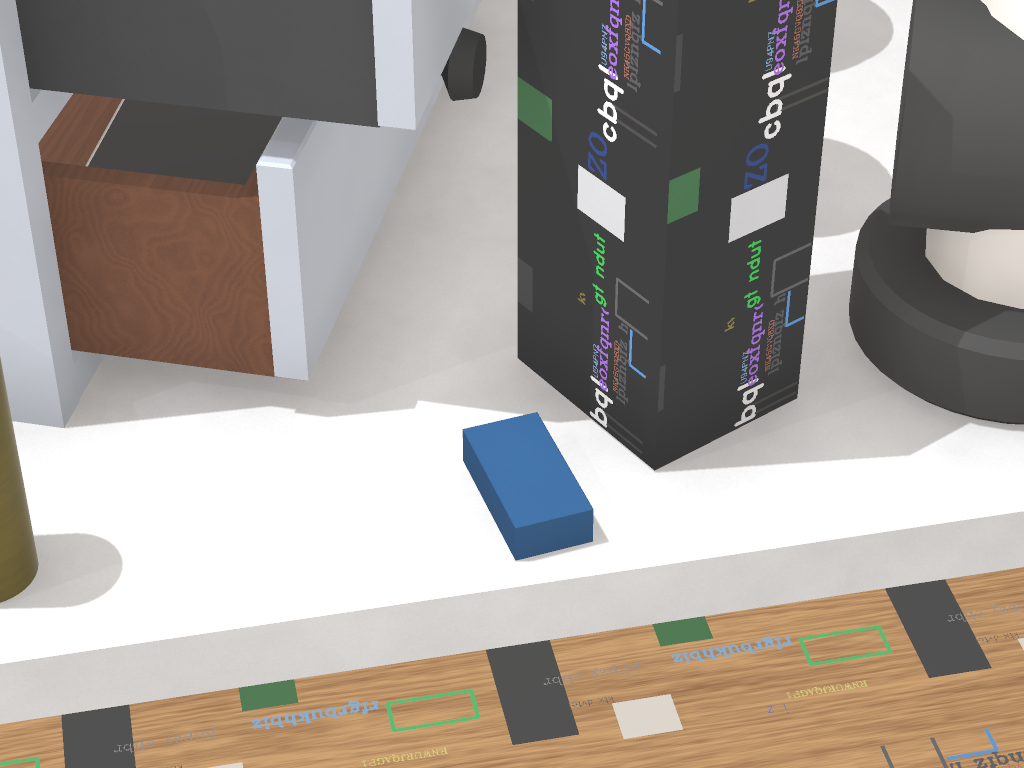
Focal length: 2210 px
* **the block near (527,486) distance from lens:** 71.4 centimeters.
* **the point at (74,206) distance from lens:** 73.1 centimeters.
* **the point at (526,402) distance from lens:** 77.1 centimeters.
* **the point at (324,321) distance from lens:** 76.5 centimeters.
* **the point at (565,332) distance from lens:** 75.5 centimeters.
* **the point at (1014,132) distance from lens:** 70.5 centimeters.
